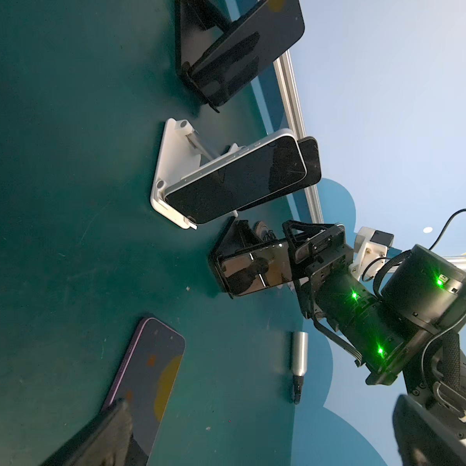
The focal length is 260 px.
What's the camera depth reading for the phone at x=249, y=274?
14.8 in.
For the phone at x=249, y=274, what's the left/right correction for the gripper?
Left by 0.5 in.
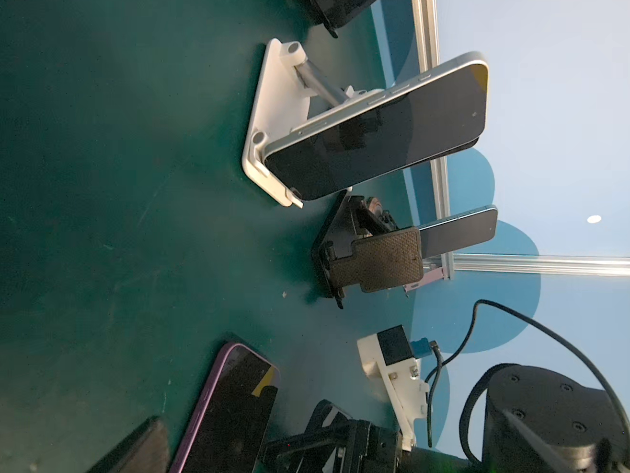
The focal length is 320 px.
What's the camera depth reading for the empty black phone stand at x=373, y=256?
12.2 in.
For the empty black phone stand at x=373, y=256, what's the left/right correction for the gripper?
Right by 1.8 in.
